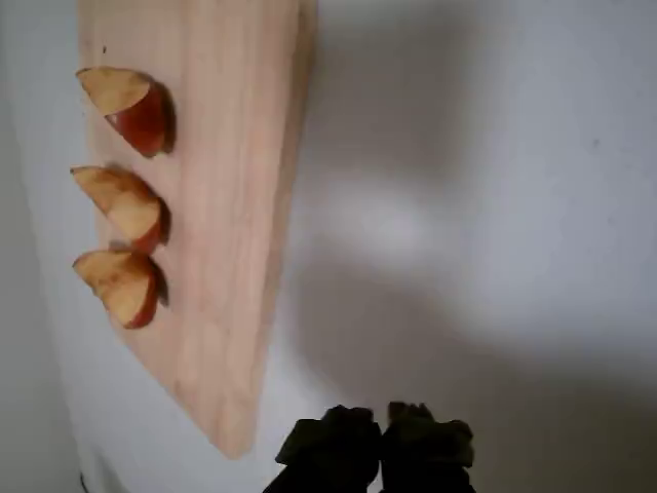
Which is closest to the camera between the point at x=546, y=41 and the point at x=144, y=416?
In the comparison between the point at x=546, y=41 and the point at x=144, y=416, the closer to the camera is the point at x=546, y=41.
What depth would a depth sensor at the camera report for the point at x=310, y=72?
The depth of the point at x=310, y=72 is 9.1 centimeters.
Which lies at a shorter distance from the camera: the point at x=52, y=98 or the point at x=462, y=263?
Of the point at x=52, y=98 and the point at x=462, y=263, the lower depth value goes to the point at x=462, y=263.
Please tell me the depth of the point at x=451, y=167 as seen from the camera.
The distance from the camera to the point at x=451, y=167 is 7.8 centimeters.
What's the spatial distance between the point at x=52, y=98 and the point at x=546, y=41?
Measured in 3D, the distance from the point at x=52, y=98 to the point at x=546, y=41 is 23.7 centimeters.
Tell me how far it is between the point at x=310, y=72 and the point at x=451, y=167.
Straight-line distance, the point at x=310, y=72 to the point at x=451, y=167: 4.3 centimeters.
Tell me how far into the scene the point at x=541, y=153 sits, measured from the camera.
Measured from the camera, the point at x=541, y=153 is 6.8 centimeters away.
